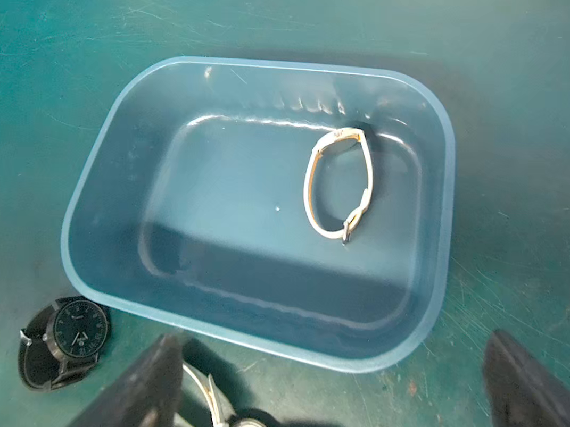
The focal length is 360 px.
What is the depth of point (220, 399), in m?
0.234
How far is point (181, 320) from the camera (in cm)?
20.5
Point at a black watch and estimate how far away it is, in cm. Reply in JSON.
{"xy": [66, 332], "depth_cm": 24.9}
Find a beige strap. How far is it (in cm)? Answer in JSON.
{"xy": [346, 133], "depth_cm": 26.4}
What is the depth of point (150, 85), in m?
0.273
